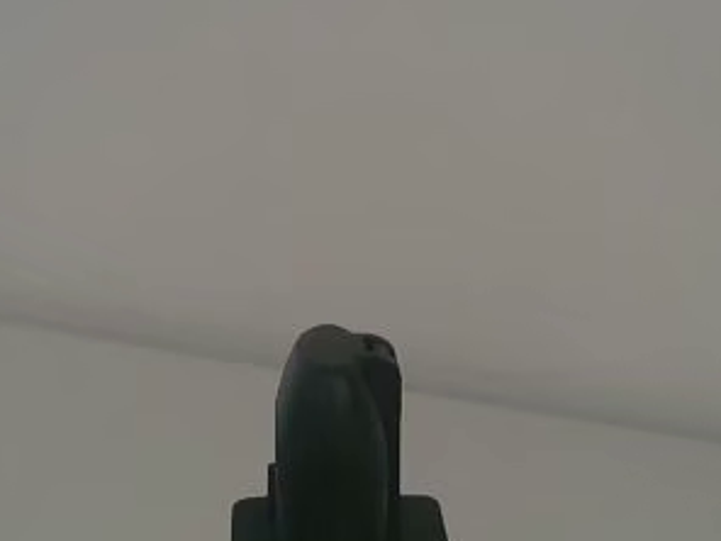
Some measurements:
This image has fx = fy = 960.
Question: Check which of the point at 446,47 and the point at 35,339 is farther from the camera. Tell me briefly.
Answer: The point at 35,339 is further.

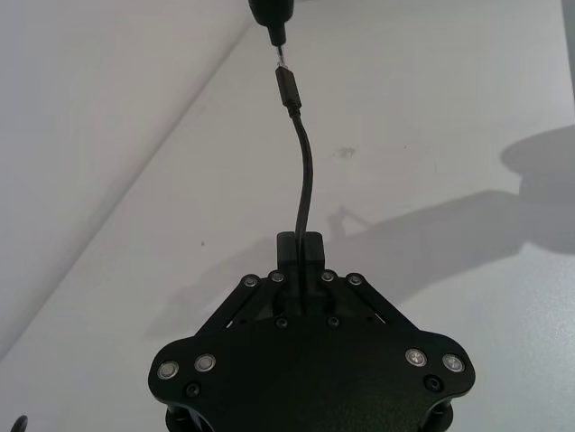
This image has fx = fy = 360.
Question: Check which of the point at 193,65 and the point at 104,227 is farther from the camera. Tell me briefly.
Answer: The point at 193,65 is further.

